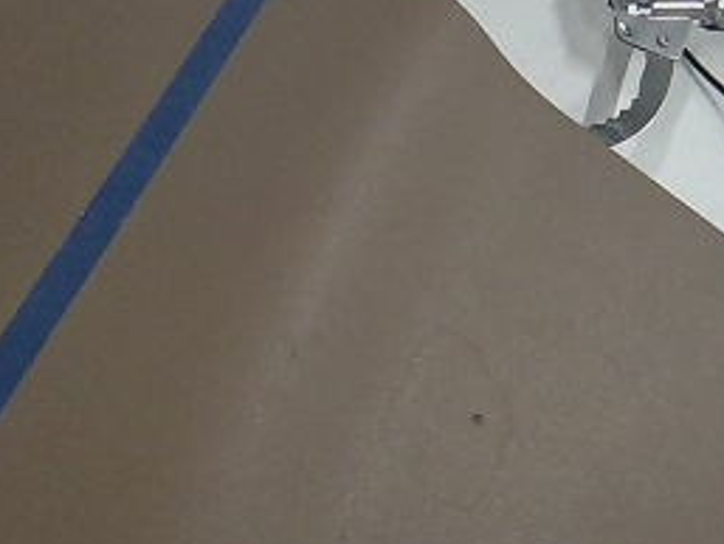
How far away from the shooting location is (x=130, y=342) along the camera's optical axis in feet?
1.103

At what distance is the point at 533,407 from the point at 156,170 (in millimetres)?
131

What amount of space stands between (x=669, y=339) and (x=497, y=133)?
0.284ft

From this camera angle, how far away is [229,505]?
33.4cm

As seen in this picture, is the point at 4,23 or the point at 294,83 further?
the point at 294,83

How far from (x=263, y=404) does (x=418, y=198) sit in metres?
0.086

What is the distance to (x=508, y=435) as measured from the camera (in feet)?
1.252

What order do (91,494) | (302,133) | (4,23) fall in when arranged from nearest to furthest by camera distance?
1. (91,494)
2. (4,23)
3. (302,133)

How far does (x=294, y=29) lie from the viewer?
394 millimetres

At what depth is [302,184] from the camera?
1.239 feet

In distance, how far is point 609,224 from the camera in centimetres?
42.9

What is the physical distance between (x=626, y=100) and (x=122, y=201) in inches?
12.50

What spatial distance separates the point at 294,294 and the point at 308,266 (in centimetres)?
1.0

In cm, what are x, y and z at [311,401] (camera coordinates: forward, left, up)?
(35.5, 1.4, -3.5)

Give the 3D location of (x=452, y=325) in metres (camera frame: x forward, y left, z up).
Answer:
(0.386, -0.026, -0.016)

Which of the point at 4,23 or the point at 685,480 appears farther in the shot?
the point at 685,480

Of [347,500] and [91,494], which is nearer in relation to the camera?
[91,494]

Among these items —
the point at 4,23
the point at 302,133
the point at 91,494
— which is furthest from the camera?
the point at 302,133

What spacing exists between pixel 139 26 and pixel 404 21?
8.9 cm

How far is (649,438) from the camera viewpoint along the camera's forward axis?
15.99 inches

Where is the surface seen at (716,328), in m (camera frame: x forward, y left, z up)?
(0.436, -0.118, -0.019)

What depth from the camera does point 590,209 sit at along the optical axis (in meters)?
0.427

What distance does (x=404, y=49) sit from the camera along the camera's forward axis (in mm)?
411
